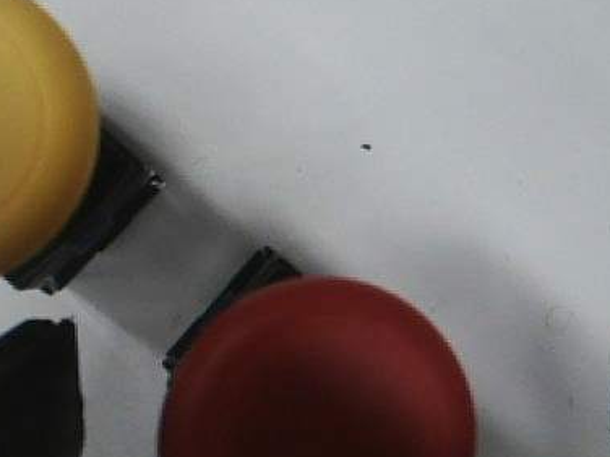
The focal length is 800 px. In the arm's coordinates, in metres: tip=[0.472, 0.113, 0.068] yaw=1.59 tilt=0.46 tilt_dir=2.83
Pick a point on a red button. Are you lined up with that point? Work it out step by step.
Red button: pixel (320, 425)
Spot straight below the gripper: (345, 416)
Gap right in the image ≈ -0.007 m
Gap up in the image ≈ 0.003 m
Image right, in the arm's axes = (cos(yaw), sin(yaw)) = (cos(1.59), sin(1.59)) = (-0.019, 1.000)
Image up, in the arm's axes = (-sin(yaw), cos(yaw)) = (-1.000, -0.019)
Move = gap right × image right + gap up × image up = -0.007 × (-0.019, 1.000) + 0.003 × (-1.000, -0.019) = (-0.003, -0.007) m
Goal = tip + move = (0.472, 0.113) + (-0.003, -0.007) = (0.469, 0.106) m
Length of the move = √((-0.003)² + (-0.007)²) = 0.008 m
Lined up (within 0.02 m)? 0.008 < 0.02, so yes
